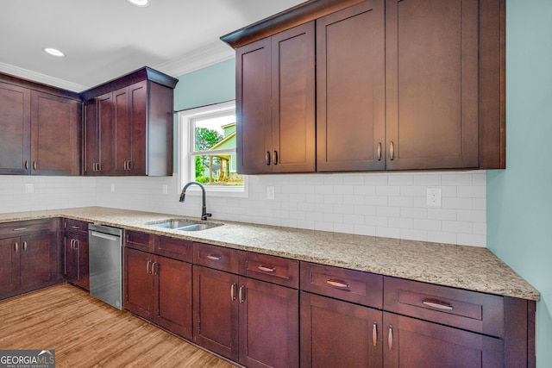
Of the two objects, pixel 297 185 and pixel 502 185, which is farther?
pixel 297 185

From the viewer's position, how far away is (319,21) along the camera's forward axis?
68.3 inches

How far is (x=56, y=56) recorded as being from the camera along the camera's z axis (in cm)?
287

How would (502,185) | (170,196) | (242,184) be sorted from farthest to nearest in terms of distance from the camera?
(170,196), (242,184), (502,185)

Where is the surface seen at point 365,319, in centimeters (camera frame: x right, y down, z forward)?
(45, 68, 128)

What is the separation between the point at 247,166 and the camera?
2.09 meters

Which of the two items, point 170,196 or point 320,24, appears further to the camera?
point 170,196

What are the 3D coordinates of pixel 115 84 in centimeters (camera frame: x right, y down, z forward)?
(-196, -121, 310)

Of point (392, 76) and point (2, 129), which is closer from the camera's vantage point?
point (392, 76)

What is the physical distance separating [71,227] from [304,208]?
2858 millimetres

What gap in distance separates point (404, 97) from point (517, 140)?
0.55 meters

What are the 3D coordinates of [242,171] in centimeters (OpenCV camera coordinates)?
(-28, -10, 212)

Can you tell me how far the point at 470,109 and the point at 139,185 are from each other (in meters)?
3.60

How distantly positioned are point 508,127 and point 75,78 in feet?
15.4

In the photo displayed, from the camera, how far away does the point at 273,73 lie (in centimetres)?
192

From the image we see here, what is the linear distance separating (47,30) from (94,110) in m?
1.17

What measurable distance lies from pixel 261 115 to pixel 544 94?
5.06 feet

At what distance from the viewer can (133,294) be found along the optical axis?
2.39 meters

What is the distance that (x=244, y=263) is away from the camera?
168 centimetres

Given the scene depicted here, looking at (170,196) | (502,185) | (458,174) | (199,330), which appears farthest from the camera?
(170,196)

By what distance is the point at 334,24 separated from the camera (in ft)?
5.52

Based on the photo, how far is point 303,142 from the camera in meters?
1.82

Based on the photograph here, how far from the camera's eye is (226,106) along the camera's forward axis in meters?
2.68
